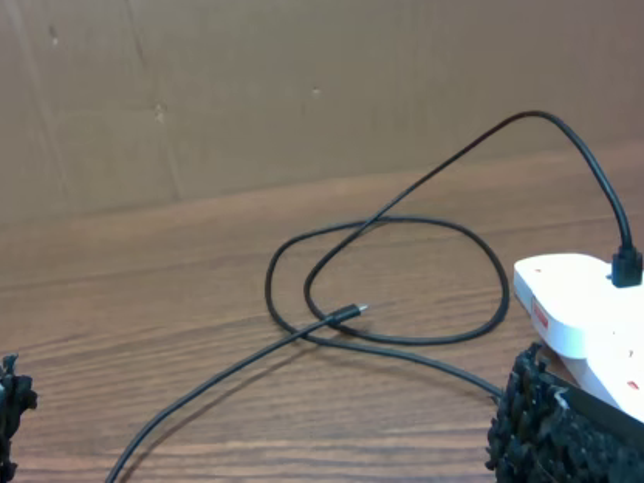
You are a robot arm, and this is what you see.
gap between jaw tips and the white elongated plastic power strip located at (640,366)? 26.8 centimetres
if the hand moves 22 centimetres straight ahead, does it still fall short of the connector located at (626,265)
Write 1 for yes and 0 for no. 0
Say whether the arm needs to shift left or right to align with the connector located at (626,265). right
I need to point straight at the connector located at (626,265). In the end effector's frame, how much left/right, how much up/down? right 19.7 centimetres, down 7.3 centimetres
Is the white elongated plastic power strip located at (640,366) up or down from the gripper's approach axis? down
